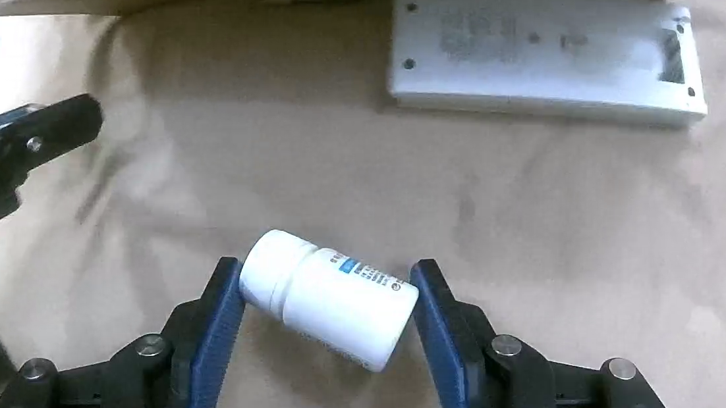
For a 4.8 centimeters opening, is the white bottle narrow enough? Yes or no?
Yes.
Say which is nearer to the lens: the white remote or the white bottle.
white bottle
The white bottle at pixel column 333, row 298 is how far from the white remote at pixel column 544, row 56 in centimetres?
10.8
